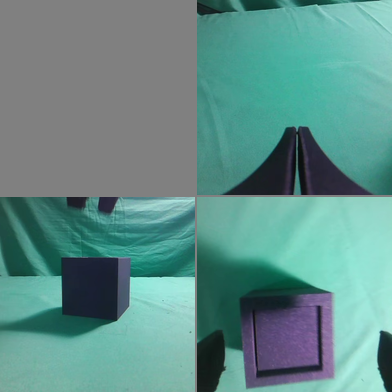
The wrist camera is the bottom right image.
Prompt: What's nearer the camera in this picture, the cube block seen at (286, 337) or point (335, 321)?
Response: cube block seen at (286, 337)

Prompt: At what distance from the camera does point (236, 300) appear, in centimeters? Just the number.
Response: 25.7

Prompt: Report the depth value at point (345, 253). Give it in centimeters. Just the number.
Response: 26.3

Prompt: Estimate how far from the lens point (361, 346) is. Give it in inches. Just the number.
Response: 11.0

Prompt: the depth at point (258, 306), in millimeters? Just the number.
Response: 178

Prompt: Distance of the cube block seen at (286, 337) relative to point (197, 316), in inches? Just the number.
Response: 5.3

